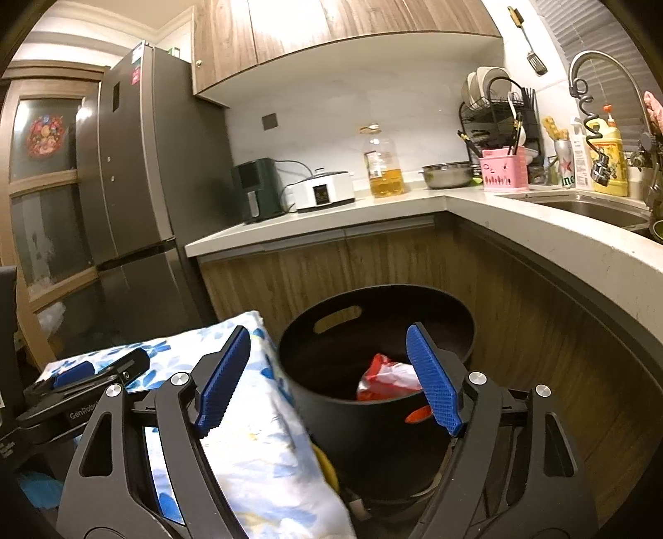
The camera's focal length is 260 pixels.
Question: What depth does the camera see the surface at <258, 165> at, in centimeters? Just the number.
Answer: 112.3

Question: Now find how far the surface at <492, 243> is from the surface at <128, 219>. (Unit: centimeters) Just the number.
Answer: 122.5

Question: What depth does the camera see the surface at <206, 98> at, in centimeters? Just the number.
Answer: 98.9

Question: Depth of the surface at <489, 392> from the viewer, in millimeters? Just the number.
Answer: 62

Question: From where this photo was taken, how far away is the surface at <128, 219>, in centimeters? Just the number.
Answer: 78.5

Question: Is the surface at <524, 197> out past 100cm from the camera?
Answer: nope

